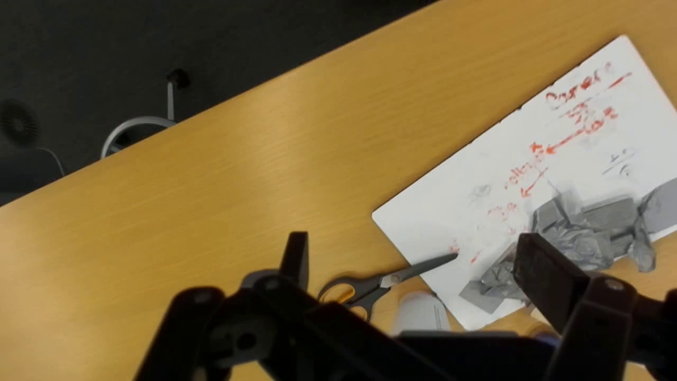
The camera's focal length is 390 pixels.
which of the spot at pixel <123, 241> and the spot at pixel <561, 87> does the camera see from farther away
The farther one is the spot at pixel <123, 241>.
Estimate, in the real 3D scene, the distance from the spot at pixel <404, 78> to the spot at pixel <37, 327>.
Somewhere around 75.7 cm.
Distance of the spot at pixel <264, 16> from the lens?
I'd estimate 144.5 cm.
I'd like to know the distance between the spot at pixel <410, 188> and the spot at pixel <264, 259>.
I get 22.3 cm.
Which lies at a shorter distance from the camera: the spot at pixel <264, 259> or the spot at pixel <37, 327>?
It's the spot at pixel <264, 259>.
What's the range from the camera to the spot at pixel <404, 78>?
Close to 41.4 cm.
Camera distance of the spot at pixel <410, 188>?
Looks like 44.9 cm.
Tell me the distance between the spot at pixel <123, 241> and the spot at pixel <561, 87>.
Around 60.0 cm, point to point.
